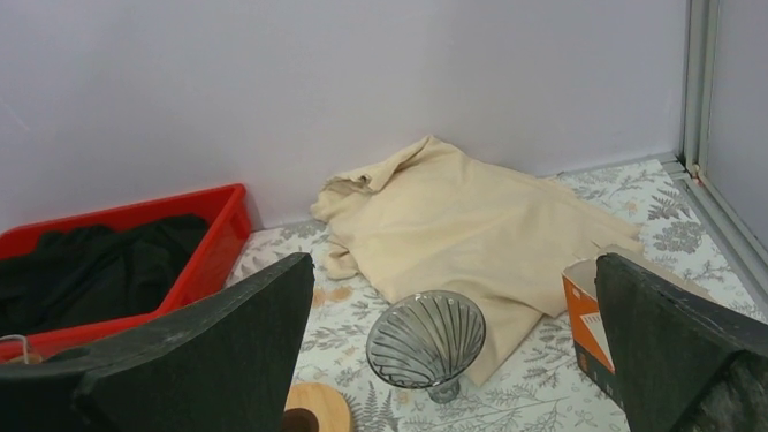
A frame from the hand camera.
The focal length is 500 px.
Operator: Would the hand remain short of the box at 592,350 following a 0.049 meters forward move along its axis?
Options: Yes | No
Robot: Yes
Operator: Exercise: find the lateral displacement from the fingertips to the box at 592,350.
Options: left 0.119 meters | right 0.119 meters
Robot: right 0.119 meters
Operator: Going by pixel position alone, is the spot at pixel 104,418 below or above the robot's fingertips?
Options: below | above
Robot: below
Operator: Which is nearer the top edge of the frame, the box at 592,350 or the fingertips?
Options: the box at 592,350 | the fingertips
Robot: the fingertips
